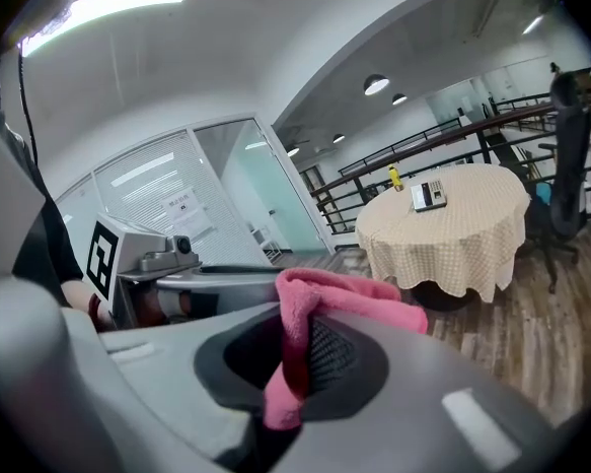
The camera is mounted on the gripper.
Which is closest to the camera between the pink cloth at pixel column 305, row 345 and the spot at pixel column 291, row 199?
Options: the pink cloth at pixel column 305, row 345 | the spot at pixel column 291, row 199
the pink cloth at pixel column 305, row 345
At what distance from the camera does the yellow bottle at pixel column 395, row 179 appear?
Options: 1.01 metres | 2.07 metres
1.01 metres
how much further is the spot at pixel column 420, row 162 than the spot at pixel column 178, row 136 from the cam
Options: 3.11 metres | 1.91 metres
3.11 metres
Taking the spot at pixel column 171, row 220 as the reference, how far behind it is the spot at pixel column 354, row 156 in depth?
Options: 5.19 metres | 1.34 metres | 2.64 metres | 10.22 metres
5.19 metres
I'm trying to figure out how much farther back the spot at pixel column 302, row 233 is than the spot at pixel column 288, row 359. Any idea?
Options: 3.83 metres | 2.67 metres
2.67 metres
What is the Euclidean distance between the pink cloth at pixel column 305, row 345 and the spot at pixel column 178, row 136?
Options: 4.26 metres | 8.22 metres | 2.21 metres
2.21 metres
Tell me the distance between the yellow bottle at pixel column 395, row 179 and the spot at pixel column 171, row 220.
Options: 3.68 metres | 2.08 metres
2.08 metres
